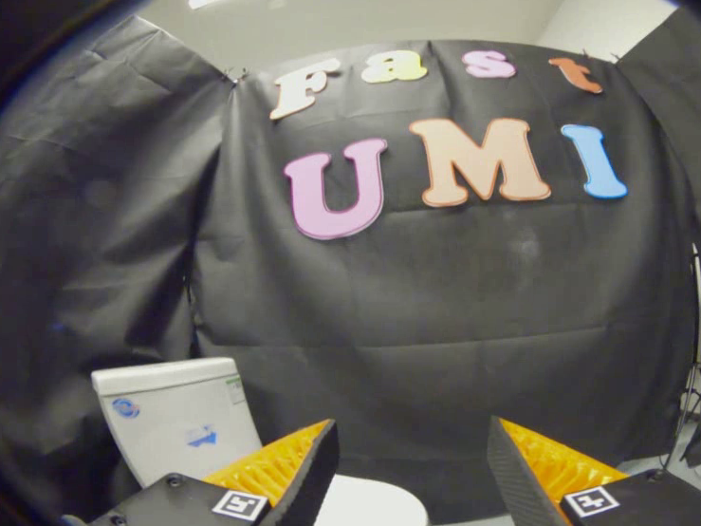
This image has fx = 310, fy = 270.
What distance is the surface at column 349, row 112 from the camera at? Report lengths in inches. Number only. 34.4
Estimate the distance between the camera and the surface at column 436, row 479. Report lengths in inches. Number only. 23.5
Determine whether the surface at column 390, row 414 or the surface at column 176, row 257 is closer to the camera. surface at column 390, row 414
what's the real distance the surface at column 468, row 175 to the surface at column 176, row 257
Report lengths in inches. Number only. 33.2
